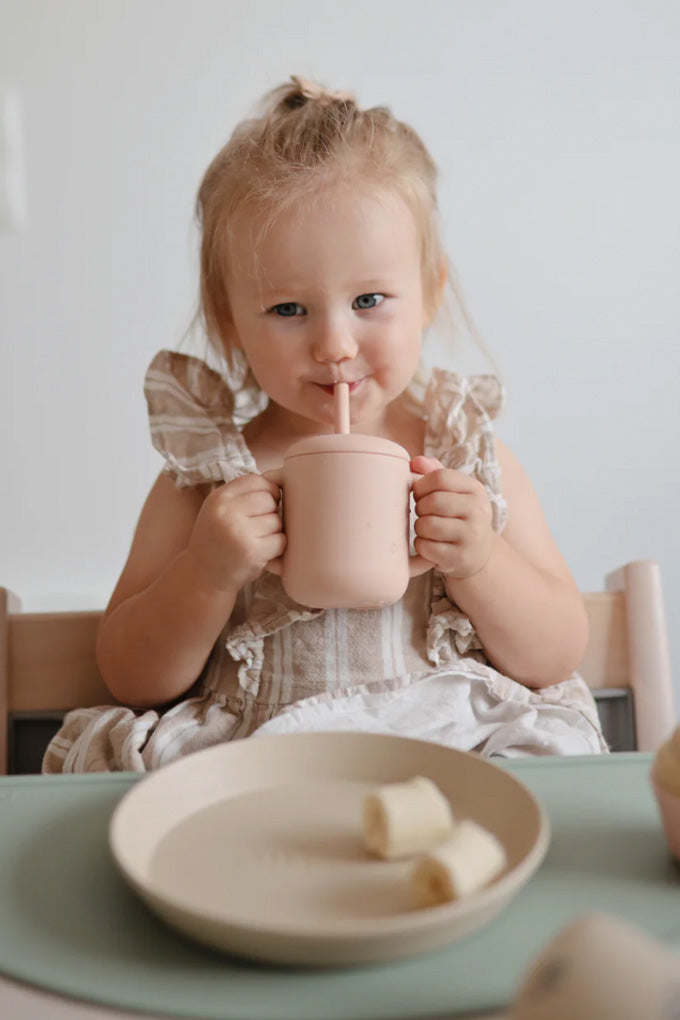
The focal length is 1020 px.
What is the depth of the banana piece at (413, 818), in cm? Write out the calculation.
Edge pixels: (362, 818), (453, 818)
Actual size: about 4.2 cm
Size in pixels = 453 - 362 = 91 px
Distance from the camera = focal length * actual size / size in pixels = 1020 * 4.2 / 91 = 47.1 cm
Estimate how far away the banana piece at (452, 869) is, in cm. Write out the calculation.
Edge pixels: (417, 906), (494, 837)
Actual size: about 4.3 cm
Size in pixels = sqrt((494 - 417)^2 + (906 - 837)^2) = 103 px
Distance from the camera = focal length * actual size / size in pixels = 1020 * 4.3 / 103 = 42.6 cm
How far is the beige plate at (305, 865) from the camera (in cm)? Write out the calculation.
Edge pixels: (108, 843), (549, 843)
Actual size: about 21.2 cm
Size in pixels = 549 - 108 = 441 px
Distance from the camera = focal length * actual size / size in pixels = 1020 * 21.2 / 441 = 49.0 cm
